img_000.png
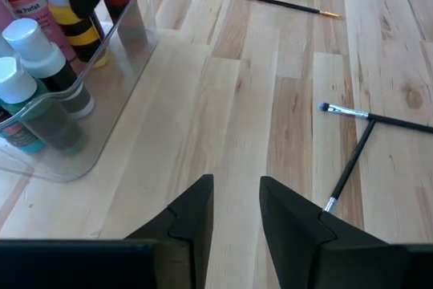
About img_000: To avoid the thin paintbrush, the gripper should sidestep left.
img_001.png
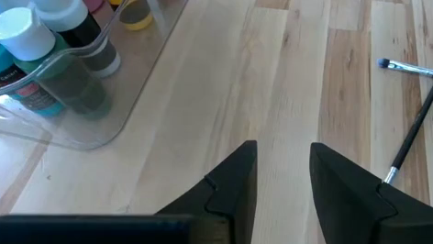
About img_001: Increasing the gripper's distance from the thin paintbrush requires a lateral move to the left.
